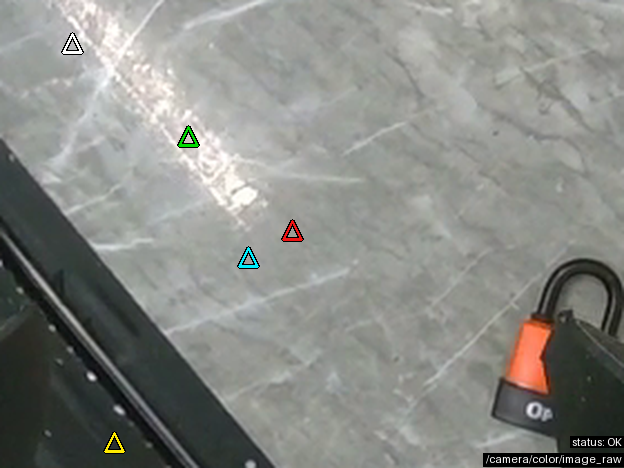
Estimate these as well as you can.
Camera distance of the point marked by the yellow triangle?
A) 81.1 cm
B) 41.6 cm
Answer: B) 41.6 cm
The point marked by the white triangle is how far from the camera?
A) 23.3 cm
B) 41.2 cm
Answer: B) 41.2 cm
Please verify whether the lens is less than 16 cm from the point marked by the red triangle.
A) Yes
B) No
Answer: B) No
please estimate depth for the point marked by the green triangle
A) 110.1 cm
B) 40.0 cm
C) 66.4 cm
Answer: B) 40.0 cm
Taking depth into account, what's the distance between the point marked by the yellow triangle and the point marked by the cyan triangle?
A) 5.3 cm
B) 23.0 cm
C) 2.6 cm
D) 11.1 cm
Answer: D) 11.1 cm
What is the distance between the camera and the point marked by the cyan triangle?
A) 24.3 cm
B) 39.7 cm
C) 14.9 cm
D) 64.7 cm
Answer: B) 39.7 cm
